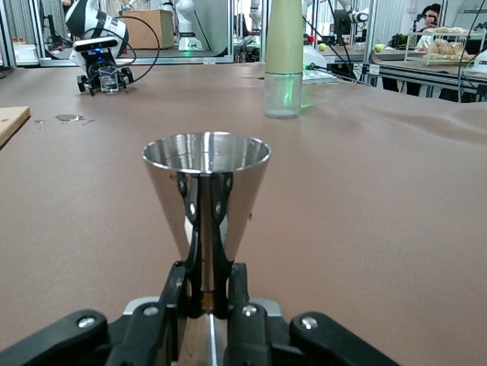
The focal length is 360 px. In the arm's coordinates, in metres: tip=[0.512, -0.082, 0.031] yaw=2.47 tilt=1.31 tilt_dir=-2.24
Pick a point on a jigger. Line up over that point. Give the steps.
Jigger: pixel (208, 174)
Spot straight below the gripper: (212, 353)
Error right in the picture ≈ 0.004 m
Error up in the picture ≈ -0.024 m (as if seen from straight overhead; perspective puts the point's pixel above the landing spot)
Picture right, in the arm's axes = (cos(yaw), sin(yaw)) = (cos(2.47), sin(2.47)) = (-0.783, 0.622)
Picture up, in the arm's axes = (-sin(yaw), cos(yaw)) = (-0.622, -0.783)
Move = error right * picture right + error up * picture up = 0.004 * (-0.783, 0.622) + (-0.024) * (-0.622, -0.783) = (0.012, 0.021) m
New position = tip + move = (0.512, -0.082) + (0.012, 0.021) = (0.524, -0.061) m
Length of the move = sqrt(0.012^2 + 0.021^2) = 0.024 m
Lined up before the move (within 0.02 m)? 0.024 >= 0.02, so no
